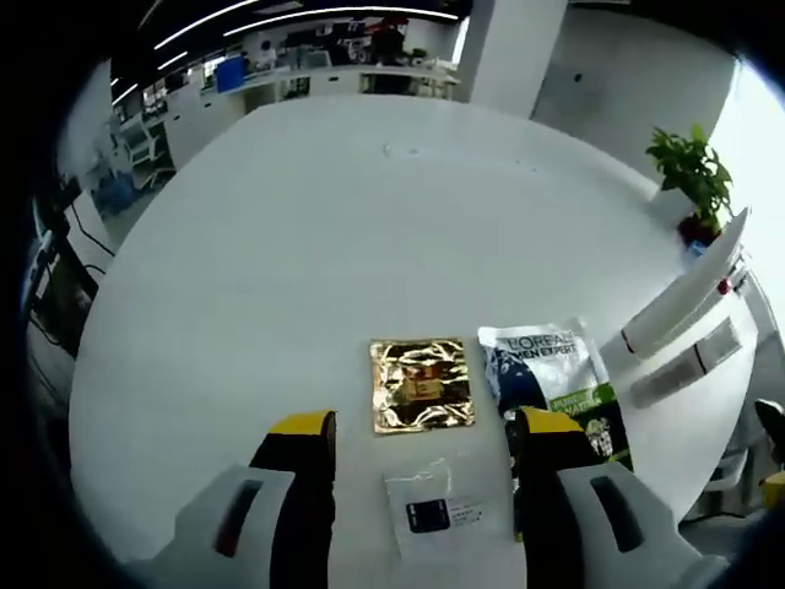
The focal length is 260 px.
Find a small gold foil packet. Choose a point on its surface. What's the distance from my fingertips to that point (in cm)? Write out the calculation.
Where the fingertips would meet: pixel (413, 402), depth ≈ 12.4 cm
Small gold foil packet: pixel (421, 374), depth ≈ 16.5 cm
Ahead = object depth − fingertip depth = 16.5 − 12.4 = 4.1 cm
Right of the fingertips ≈ 0.4 cm
Down from the fingertips ≈ -0.3 cm
Total distance = √(ahead² + right² + down²) = √(4.1² + 0.4² + (-0.3)²) = 4.1 cm
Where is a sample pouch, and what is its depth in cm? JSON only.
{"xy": [543, 367], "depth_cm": 17.4}
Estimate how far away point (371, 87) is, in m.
2.229
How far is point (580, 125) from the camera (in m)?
1.852
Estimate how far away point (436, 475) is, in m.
0.128
